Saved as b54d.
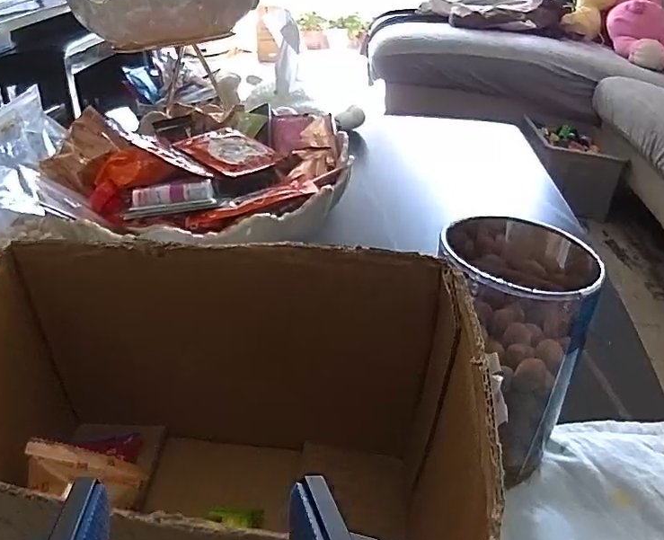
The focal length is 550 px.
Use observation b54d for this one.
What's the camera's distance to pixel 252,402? About 30.8 centimetres.
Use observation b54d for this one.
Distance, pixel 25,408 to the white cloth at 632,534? About 37.9 centimetres.
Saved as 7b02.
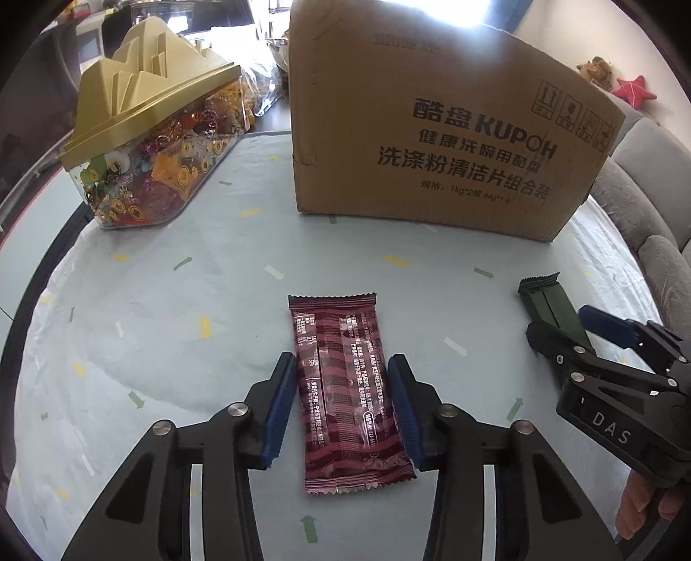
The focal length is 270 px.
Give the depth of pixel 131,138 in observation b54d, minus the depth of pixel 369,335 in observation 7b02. 32.8 centimetres.
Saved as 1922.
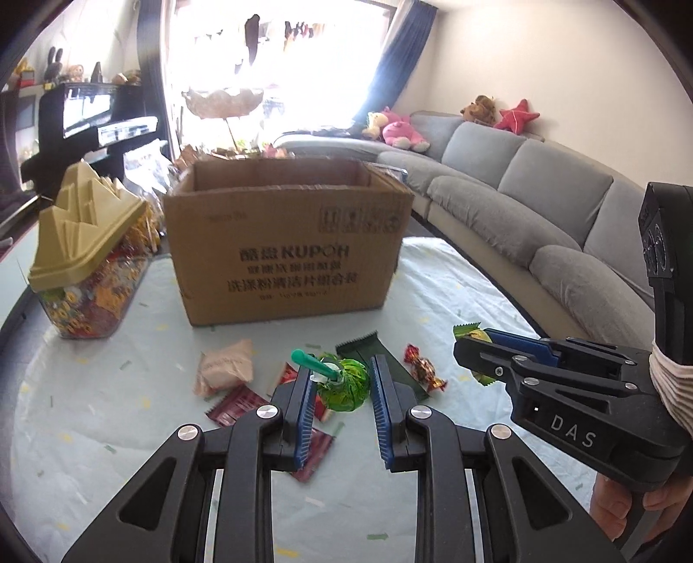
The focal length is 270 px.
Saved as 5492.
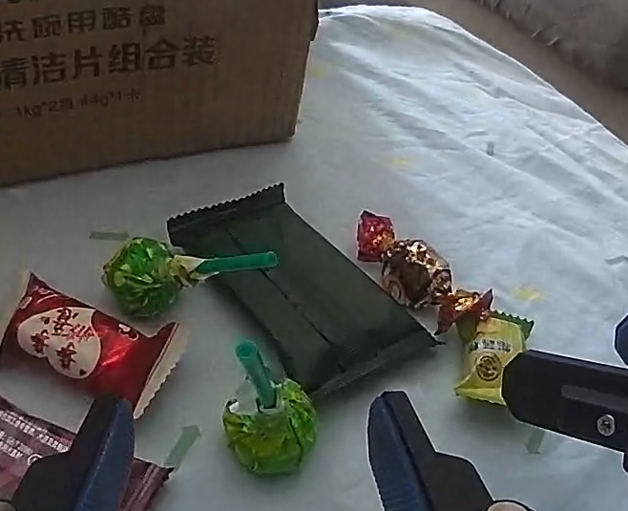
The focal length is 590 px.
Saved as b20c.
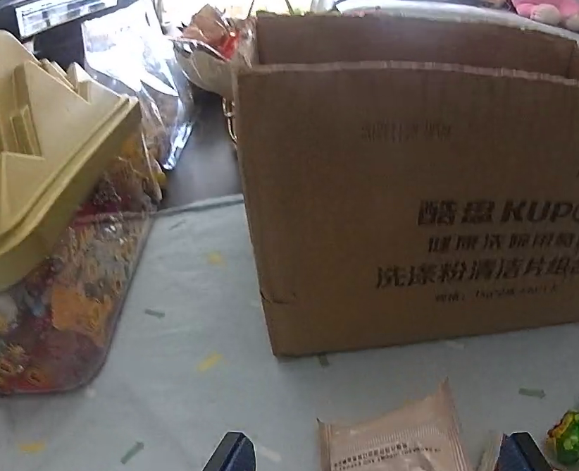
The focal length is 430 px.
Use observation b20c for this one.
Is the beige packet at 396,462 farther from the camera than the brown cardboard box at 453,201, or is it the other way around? The brown cardboard box.
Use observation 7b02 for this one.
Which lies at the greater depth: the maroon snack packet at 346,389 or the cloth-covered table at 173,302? The cloth-covered table.
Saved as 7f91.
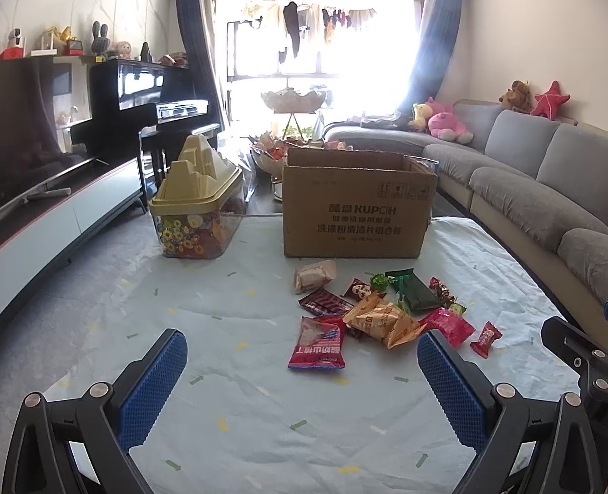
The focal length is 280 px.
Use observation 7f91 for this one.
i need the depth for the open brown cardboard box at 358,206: About 40.1 centimetres.
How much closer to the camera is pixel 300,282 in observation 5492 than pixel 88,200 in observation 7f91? 87.6 centimetres.
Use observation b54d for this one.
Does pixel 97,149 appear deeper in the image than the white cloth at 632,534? Yes.
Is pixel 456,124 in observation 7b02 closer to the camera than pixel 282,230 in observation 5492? Yes.
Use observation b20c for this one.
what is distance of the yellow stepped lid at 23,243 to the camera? About 16.9 centimetres.
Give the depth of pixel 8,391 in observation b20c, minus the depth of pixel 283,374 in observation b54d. -8.1 centimetres.
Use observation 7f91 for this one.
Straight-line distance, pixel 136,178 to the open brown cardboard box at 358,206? About 164.1 centimetres.
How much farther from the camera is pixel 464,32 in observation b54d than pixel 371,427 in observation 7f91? 149.3 centimetres.
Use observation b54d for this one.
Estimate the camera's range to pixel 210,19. About 45.1 centimetres.
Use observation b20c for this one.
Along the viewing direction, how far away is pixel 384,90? About 13.7 centimetres.
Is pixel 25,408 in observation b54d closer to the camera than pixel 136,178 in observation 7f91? Yes.
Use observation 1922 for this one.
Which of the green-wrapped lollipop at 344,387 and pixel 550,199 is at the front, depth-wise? The green-wrapped lollipop at 344,387.
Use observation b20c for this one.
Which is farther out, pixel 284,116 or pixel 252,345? Pixel 252,345.
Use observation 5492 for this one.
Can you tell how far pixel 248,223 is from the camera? About 21.1 centimetres.
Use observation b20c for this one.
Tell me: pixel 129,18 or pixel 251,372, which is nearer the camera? Pixel 251,372.
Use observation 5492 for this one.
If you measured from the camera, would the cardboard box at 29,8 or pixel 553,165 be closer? The cardboard box at 29,8.
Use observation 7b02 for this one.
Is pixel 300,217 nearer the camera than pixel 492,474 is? No.
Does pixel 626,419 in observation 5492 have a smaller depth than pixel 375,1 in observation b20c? Yes.
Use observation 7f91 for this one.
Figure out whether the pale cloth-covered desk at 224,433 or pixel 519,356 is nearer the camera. The pale cloth-covered desk at 224,433.
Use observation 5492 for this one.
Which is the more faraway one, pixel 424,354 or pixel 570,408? Pixel 424,354.
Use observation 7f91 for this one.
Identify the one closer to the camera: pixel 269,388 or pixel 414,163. Pixel 269,388.
